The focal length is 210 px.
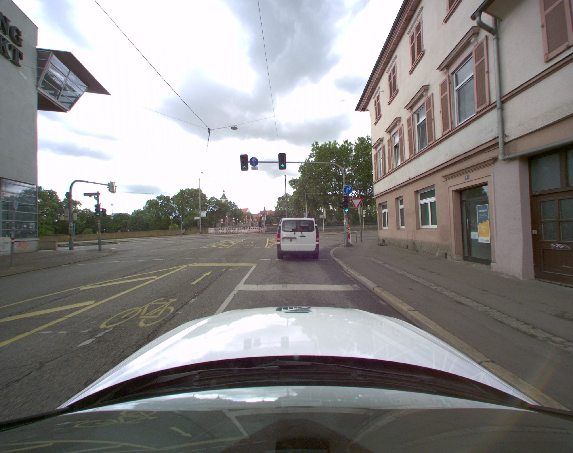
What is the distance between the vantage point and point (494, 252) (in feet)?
20.2

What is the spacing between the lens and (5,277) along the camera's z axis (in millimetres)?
7458

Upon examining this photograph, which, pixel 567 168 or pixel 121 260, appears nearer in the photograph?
pixel 567 168

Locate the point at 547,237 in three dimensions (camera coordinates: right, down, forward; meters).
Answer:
(6.21, 0.29, 5.18)

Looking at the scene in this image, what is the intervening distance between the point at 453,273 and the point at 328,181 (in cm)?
3661

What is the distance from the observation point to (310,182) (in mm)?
38379

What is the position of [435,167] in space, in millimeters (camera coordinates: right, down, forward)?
(5785, -2272, 8544)

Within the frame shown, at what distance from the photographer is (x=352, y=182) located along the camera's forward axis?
40.1 meters

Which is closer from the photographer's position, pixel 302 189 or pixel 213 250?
pixel 213 250

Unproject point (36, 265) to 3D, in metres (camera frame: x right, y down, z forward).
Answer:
(-11.75, 1.81, 9.90)

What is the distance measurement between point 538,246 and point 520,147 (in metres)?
2.45

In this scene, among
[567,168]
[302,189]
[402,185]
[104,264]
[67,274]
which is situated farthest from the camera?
[302,189]

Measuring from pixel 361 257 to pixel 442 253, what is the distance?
306 cm

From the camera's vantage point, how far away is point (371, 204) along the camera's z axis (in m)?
44.5

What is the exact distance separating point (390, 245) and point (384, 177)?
4.41 m

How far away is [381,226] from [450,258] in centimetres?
758

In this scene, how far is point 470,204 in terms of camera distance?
7865 mm

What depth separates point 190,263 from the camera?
332 inches

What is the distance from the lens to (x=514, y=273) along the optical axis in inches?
217

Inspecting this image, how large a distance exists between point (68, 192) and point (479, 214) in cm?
2649

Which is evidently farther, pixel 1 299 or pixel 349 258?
pixel 349 258

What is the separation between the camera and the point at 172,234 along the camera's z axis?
41955mm

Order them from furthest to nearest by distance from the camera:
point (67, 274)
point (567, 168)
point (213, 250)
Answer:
1. point (213, 250)
2. point (67, 274)
3. point (567, 168)
